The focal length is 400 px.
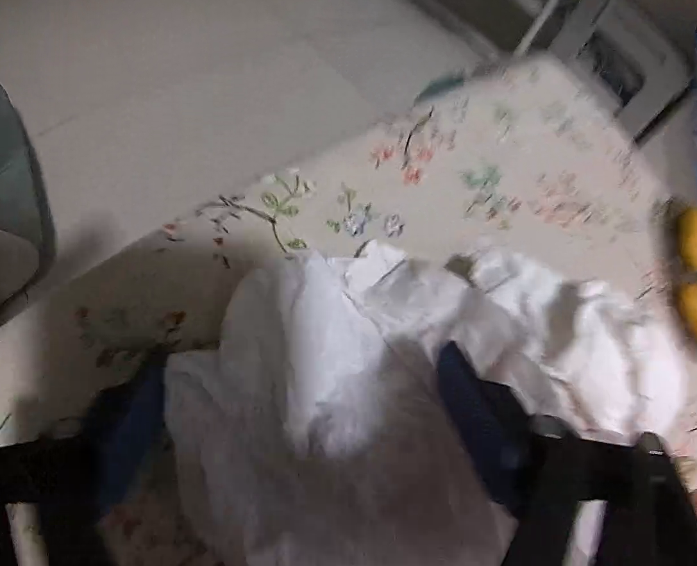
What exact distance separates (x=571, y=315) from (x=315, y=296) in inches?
3.83

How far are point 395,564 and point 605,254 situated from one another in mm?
207

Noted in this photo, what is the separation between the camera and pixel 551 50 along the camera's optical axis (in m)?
0.875

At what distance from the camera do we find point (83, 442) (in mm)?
61

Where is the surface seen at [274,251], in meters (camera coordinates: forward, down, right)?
(0.140, -0.011, -0.027)

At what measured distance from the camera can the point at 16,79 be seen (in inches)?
22.63

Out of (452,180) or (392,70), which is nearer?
(452,180)

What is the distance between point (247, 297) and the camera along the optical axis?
109 millimetres

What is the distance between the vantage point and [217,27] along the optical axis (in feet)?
2.554

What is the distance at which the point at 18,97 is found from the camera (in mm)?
563

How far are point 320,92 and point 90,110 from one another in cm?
49.2

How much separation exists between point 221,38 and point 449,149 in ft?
2.759

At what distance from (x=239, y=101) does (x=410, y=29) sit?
0.644 metres

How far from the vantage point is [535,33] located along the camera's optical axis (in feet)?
2.937

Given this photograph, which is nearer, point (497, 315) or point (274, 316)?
point (274, 316)

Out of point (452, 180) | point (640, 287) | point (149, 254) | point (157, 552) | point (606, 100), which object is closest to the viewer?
point (157, 552)

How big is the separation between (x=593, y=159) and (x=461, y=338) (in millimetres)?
212

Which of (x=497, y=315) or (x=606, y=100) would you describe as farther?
(x=606, y=100)

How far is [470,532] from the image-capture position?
9.1 centimetres

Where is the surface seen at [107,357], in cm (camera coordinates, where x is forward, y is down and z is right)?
(10.8, 2.6, -7.6)

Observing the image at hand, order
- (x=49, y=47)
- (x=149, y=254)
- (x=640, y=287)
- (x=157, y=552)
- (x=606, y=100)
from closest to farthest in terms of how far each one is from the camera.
(x=157, y=552) → (x=149, y=254) → (x=640, y=287) → (x=49, y=47) → (x=606, y=100)

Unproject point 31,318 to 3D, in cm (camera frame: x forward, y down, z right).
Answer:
(10.1, 1.5, -10.6)

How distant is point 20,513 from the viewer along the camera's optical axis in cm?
7.5
